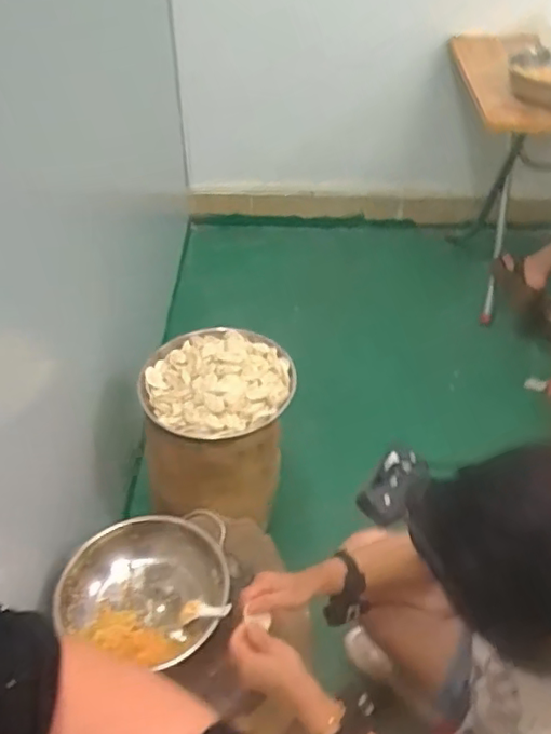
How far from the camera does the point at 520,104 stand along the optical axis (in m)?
1.83

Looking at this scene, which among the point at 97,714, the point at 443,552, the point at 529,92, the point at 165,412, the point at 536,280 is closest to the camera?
the point at 97,714

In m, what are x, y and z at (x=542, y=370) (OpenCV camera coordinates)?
(0.815, 0.012, 2.056)

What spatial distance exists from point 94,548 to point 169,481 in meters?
0.33

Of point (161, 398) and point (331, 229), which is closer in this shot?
point (161, 398)

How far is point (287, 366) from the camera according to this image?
1.37 m

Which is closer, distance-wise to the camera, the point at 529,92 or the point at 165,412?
the point at 165,412

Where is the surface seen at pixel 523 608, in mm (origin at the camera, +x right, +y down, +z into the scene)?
(222, 217, 604)

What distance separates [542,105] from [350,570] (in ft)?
4.66

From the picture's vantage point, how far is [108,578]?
1069 millimetres

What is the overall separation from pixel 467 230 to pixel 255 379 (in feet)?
4.90

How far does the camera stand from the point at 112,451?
1.39 metres

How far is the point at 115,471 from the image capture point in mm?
1402

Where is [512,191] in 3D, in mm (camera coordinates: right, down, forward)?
(784, -581, 2232)

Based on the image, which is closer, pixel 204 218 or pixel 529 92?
pixel 529 92

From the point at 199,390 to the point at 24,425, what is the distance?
1.260ft

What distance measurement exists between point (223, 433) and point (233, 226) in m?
1.36

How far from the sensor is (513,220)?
93.01 inches

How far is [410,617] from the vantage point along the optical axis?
102.7 cm

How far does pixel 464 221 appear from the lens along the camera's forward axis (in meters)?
2.48

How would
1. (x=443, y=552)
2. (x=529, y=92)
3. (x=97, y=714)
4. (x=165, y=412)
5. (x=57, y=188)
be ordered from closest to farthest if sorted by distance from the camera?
1. (x=97, y=714)
2. (x=443, y=552)
3. (x=57, y=188)
4. (x=165, y=412)
5. (x=529, y=92)

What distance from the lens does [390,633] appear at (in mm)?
1053

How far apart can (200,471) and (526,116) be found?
1319 mm
